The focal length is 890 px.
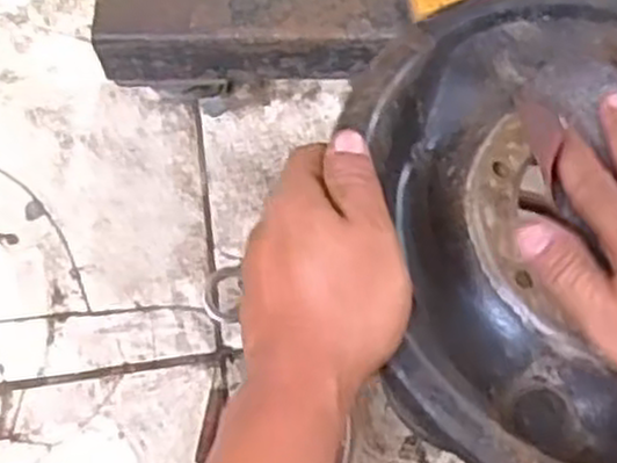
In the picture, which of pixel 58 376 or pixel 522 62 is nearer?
pixel 522 62

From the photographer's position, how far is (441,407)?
1.232ft

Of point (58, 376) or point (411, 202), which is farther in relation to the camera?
point (58, 376)

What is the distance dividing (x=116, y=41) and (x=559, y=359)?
396 millimetres

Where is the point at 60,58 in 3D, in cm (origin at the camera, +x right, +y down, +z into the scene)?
(-22.9, -16.0, 81.1)

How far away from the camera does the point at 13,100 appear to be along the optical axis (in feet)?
2.612

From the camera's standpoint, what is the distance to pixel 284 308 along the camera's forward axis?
35.9cm

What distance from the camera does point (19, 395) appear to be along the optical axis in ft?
2.348

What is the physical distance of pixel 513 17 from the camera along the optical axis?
0.467m

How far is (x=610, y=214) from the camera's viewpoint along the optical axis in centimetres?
40.5

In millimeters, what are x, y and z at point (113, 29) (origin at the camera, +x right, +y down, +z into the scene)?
(-142, -147, 635)

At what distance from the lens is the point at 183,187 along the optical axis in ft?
2.499

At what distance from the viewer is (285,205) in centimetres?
38.0

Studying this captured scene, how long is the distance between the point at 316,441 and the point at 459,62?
22.4 centimetres

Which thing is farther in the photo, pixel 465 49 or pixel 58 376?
pixel 58 376

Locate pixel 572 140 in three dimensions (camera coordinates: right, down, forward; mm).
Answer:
(129, -44, 429)

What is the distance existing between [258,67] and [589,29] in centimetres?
27.2

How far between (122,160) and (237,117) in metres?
0.107

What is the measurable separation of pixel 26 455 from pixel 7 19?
1.291 ft

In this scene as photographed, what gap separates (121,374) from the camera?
72.1 cm

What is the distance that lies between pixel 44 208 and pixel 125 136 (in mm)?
93
